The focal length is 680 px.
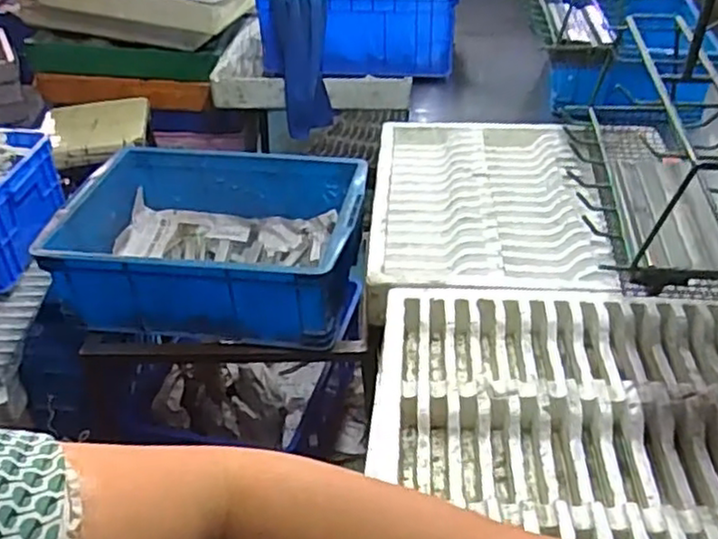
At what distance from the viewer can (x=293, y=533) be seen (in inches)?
11.12

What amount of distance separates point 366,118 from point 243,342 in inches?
65.18

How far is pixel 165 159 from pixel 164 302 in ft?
1.166

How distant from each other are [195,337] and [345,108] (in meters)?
0.879

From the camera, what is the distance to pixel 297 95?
5.830ft

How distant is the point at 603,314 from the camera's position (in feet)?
2.971

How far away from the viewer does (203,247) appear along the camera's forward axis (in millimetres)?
1252

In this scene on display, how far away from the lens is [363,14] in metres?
1.660

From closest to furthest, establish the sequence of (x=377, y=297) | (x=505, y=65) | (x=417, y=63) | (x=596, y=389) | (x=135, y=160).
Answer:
(x=596, y=389) → (x=377, y=297) → (x=135, y=160) → (x=417, y=63) → (x=505, y=65)

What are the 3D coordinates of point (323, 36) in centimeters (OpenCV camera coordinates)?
(-8.9, -57.9, 169.0)

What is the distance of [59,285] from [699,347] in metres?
0.944

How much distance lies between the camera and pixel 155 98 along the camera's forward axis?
6.307 feet

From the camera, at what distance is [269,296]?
3.365ft

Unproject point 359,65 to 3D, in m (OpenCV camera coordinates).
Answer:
(0.001, -0.521, 1.737)

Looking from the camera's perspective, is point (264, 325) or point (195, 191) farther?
point (195, 191)

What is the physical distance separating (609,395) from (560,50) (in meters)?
0.591

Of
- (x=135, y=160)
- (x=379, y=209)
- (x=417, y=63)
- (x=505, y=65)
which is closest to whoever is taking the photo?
(x=379, y=209)

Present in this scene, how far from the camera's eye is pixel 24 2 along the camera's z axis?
186.3 cm

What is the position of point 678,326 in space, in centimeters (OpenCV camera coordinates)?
(42.0, 7.5, 89.3)

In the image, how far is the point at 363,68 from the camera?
1.727 meters

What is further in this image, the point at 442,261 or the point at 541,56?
the point at 541,56

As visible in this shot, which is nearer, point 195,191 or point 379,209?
point 379,209

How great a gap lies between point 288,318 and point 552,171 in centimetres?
54.5
